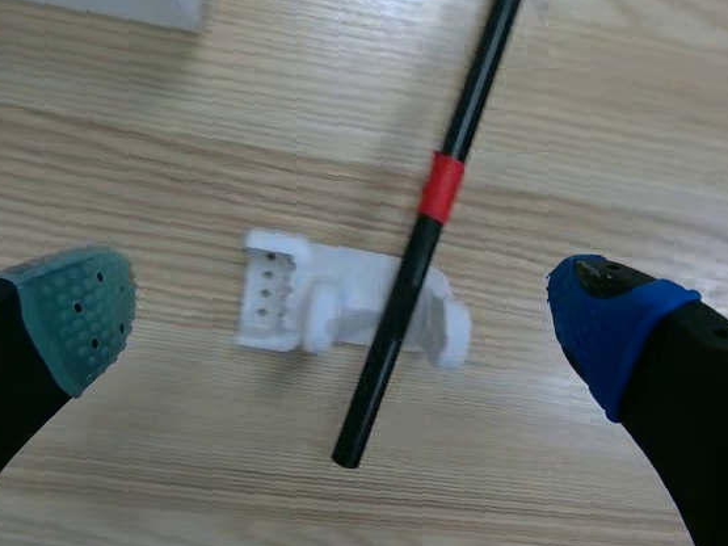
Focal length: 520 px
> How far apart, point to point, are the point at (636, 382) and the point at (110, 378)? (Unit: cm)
22 centimeters
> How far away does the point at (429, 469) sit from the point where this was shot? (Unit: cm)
25 centimeters
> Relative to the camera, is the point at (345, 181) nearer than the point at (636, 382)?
no
